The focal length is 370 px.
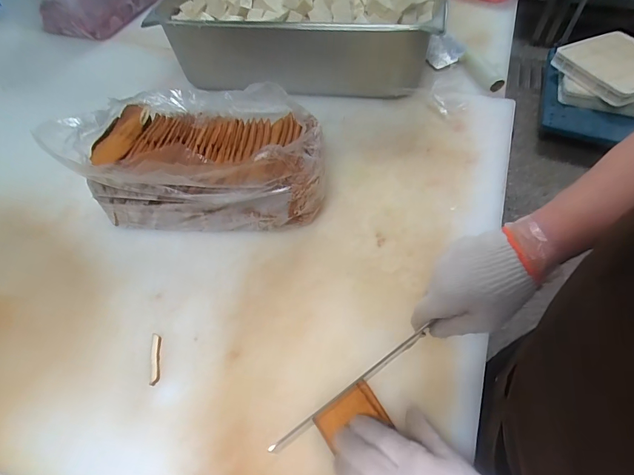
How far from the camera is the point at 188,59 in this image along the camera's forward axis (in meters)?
0.690

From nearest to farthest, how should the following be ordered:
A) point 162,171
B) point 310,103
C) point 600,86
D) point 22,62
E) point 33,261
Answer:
point 162,171
point 33,261
point 310,103
point 22,62
point 600,86

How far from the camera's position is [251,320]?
0.469 metres

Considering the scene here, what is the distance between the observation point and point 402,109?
0.671 metres

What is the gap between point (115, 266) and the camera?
53.1 cm

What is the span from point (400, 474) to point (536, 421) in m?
0.149

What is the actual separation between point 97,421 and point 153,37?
31.53 inches

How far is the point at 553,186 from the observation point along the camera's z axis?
1524mm

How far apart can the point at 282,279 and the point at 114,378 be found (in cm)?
23.1

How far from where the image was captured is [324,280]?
49.1cm

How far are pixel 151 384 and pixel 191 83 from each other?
594 millimetres

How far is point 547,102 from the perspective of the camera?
62.32 inches

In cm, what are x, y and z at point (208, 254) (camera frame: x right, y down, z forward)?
(-15.7, 2.5, 53.1)

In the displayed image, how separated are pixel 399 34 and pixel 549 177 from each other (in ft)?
4.224

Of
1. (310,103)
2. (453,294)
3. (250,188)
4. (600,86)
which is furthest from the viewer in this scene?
(600,86)

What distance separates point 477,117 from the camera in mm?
646

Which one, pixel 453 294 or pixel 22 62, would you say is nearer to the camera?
pixel 453 294

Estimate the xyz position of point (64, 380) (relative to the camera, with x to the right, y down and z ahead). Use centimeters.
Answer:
(-29.9, 17.0, 43.3)

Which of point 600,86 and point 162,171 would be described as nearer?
point 162,171

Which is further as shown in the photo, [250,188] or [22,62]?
[22,62]

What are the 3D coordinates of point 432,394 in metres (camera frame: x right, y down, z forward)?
(0.124, 0.168, 0.392)

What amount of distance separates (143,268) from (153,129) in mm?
202

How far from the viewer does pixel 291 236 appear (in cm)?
53.7
